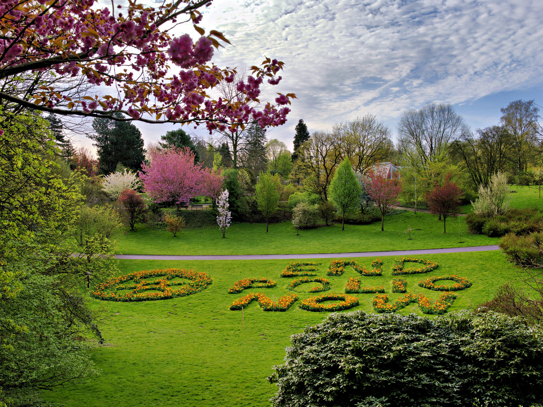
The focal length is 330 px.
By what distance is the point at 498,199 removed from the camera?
24.9 m

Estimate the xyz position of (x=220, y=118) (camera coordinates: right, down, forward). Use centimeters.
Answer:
(-61, -100, 388)

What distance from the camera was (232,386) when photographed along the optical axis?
749 centimetres

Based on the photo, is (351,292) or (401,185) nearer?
(351,292)

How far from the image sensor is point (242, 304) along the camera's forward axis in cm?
1305

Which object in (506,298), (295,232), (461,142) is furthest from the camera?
(461,142)

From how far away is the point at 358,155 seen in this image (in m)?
37.1

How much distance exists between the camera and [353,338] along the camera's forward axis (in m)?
4.88

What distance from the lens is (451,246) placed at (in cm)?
2098

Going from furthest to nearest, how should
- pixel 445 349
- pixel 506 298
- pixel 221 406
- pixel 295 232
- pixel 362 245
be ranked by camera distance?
pixel 295 232
pixel 362 245
pixel 506 298
pixel 221 406
pixel 445 349

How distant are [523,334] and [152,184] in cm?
3054

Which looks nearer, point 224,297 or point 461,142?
point 224,297

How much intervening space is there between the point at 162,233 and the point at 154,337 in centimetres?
1847

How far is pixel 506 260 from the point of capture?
16.5 m

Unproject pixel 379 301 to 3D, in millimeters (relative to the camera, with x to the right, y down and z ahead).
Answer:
(4138, 3759, 12729)

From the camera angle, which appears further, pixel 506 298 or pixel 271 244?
pixel 271 244

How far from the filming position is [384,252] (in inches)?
806

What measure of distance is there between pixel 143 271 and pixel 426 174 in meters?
30.0

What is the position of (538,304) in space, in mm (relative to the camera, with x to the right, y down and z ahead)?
(5497, 2090, 6987)

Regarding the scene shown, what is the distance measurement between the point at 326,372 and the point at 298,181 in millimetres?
41673

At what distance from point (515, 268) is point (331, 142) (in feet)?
76.2

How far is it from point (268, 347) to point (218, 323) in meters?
2.76

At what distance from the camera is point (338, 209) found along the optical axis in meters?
29.5
